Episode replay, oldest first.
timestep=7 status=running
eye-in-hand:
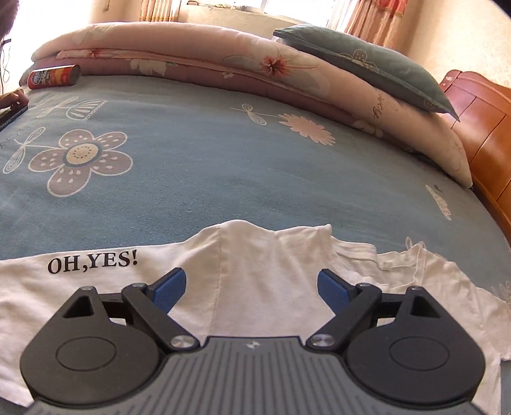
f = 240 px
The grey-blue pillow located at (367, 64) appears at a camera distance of 61.3 cm.
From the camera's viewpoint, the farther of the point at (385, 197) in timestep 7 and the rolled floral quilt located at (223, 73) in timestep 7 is the rolled floral quilt located at (223, 73) in timestep 7.
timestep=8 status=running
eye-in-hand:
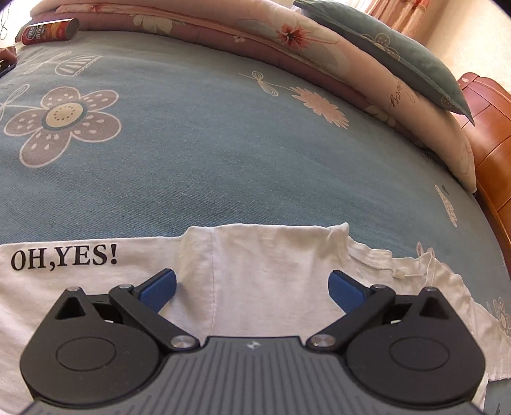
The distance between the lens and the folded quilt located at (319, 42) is 47.1 cm.
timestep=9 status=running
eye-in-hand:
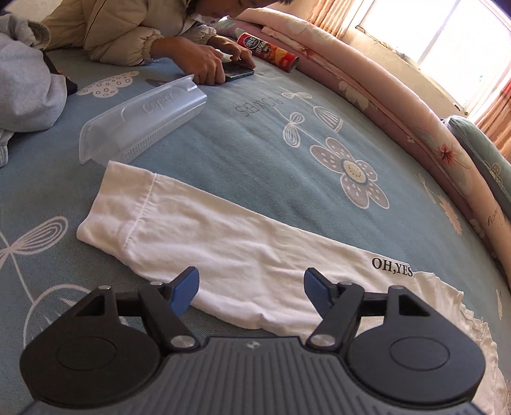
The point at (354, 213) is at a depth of 32.6 cm.
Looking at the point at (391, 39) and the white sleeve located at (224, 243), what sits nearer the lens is the white sleeve located at (224, 243).
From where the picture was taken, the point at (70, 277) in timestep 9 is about 14.5 cm away.
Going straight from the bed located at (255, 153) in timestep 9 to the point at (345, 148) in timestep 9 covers 24.1 cm.
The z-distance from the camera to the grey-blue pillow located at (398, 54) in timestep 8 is 51.6 cm.
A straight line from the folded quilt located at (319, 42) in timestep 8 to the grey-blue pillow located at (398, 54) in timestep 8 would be 30.5 cm long.
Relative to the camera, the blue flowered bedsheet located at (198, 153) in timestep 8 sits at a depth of 23.3 cm.
